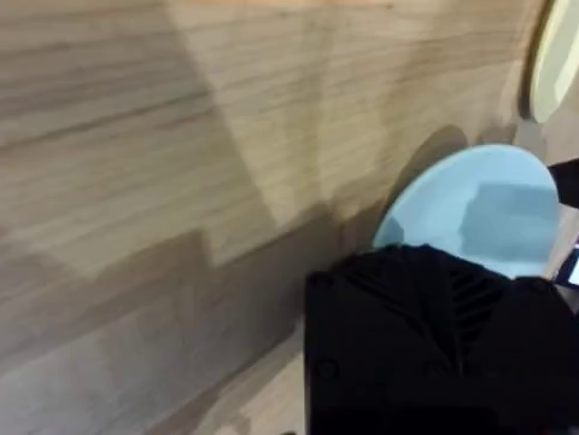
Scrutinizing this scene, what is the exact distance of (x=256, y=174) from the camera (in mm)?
127

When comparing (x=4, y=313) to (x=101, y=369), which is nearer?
(x=4, y=313)

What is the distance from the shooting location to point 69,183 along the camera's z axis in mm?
88

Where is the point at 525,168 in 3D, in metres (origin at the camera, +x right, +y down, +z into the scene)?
(0.108, -0.022, 0.201)

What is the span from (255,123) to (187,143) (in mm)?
22

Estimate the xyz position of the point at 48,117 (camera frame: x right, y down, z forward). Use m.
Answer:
(-0.044, -0.018, 0.081)

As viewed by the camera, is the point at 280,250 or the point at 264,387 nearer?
the point at 280,250

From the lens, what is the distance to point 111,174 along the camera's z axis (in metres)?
0.094

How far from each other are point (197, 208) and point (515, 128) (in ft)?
0.883

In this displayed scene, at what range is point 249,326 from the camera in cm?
15.2

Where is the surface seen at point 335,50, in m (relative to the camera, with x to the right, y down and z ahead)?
(0.014, -0.050, 0.133)

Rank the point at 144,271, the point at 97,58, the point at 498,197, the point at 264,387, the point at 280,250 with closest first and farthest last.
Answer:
the point at 97,58 < the point at 144,271 < the point at 280,250 < the point at 264,387 < the point at 498,197

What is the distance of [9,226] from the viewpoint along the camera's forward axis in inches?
3.25

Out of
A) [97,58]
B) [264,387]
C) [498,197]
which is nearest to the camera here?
[97,58]

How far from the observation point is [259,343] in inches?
6.33

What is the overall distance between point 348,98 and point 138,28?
7.7 cm

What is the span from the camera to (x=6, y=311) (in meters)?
0.088

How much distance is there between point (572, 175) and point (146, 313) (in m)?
0.264

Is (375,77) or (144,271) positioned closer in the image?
(144,271)

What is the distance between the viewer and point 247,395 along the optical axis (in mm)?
167

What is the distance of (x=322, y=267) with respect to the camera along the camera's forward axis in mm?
176

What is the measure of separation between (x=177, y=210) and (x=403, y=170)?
10.8 cm

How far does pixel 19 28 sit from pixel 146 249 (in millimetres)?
53
